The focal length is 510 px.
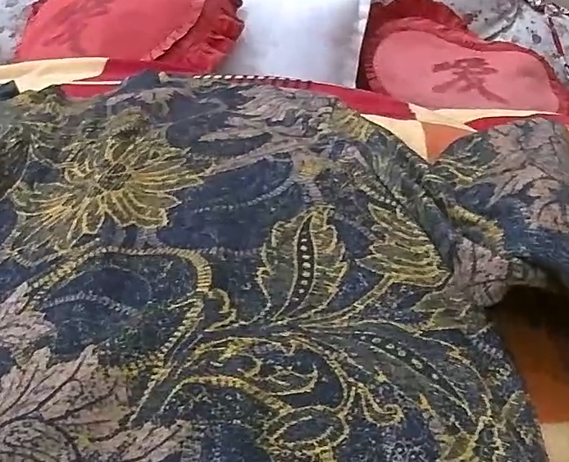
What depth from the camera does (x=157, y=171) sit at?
0.248 m

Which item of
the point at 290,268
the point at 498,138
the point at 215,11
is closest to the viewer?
the point at 290,268

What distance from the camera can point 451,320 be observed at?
18.4cm

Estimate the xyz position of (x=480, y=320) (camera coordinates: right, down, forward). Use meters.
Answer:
(0.076, 0.033, 0.183)

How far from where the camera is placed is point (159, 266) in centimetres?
20.1

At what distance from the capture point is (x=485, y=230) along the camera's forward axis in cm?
18.8

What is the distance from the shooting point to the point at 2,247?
22.1 centimetres

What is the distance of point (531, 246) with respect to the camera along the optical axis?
16.4 cm

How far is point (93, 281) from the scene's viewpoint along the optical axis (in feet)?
0.635

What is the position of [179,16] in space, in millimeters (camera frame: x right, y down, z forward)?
(-158, -319, 686)

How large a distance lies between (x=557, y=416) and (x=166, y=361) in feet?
0.513

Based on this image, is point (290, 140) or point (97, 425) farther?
point (290, 140)

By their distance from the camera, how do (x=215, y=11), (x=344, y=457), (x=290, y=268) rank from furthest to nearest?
(x=215, y=11), (x=290, y=268), (x=344, y=457)

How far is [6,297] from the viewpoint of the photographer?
0.195 m

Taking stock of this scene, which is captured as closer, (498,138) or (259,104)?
(498,138)

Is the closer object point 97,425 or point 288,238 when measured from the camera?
point 97,425

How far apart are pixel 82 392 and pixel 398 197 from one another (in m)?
0.164

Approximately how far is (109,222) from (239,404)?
112mm

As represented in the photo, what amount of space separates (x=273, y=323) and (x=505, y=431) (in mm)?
89

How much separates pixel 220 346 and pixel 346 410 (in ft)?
0.159

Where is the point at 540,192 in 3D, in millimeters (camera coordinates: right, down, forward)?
(103, -20, 188)

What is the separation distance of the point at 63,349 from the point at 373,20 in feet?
2.828

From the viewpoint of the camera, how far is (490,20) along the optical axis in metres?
0.923
